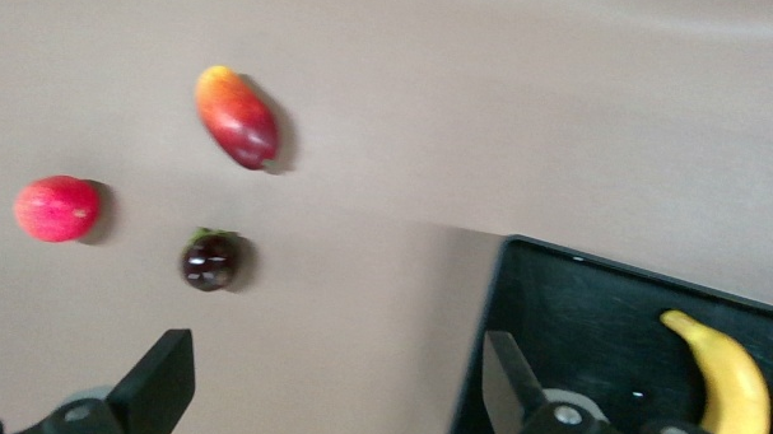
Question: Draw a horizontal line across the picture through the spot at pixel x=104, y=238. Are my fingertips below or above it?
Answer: Below.

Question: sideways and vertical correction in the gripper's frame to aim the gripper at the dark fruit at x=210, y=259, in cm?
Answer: 15.0 centimetres to the left; 5.5 centimetres down.

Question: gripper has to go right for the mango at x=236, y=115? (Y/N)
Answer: N.

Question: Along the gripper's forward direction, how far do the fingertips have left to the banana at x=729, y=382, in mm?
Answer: 233 millimetres.

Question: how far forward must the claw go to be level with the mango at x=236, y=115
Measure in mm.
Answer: 335 millimetres.

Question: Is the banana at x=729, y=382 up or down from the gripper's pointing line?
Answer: Down.

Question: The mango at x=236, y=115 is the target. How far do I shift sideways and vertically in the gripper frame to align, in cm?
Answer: 12.3 centimetres to the left; 8.9 centimetres up.

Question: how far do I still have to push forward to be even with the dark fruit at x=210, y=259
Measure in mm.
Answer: 328 millimetres.

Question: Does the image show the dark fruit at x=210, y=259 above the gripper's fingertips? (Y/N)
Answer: Y.

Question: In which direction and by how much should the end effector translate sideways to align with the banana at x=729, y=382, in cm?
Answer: 30.9 centimetres to the right.

